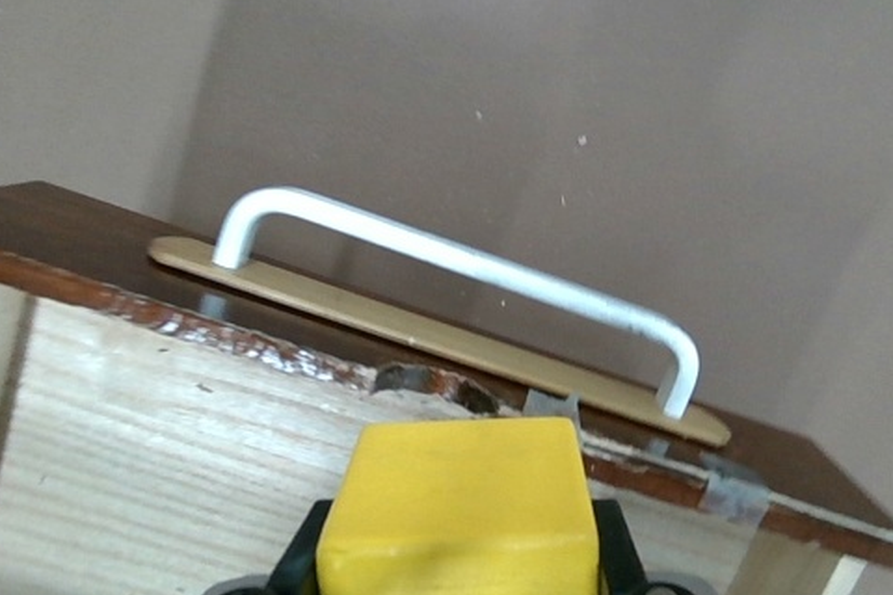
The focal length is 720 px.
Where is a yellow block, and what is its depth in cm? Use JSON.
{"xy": [458, 542], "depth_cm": 13.1}
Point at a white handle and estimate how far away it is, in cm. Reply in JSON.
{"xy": [272, 201], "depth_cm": 22.8}
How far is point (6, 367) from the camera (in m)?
0.264
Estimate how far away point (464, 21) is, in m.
0.354
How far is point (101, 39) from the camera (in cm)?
34.9
